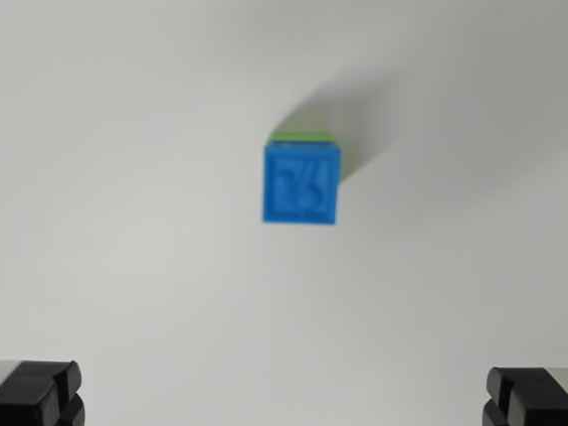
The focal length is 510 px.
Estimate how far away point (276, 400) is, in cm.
53.1
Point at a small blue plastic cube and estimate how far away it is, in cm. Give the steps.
Pixel: (301, 168)
Endpoints: (301, 222), (302, 142)
Apparent size = sqrt((302 - 301)**2 + (222 - 142)**2) = 80 px
True size ~ 5.7 cm
Depth = focal length * true size / apparent size = 510 * 5.7 / 80 = 36.3 cm
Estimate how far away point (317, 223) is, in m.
0.365
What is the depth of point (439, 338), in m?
0.508
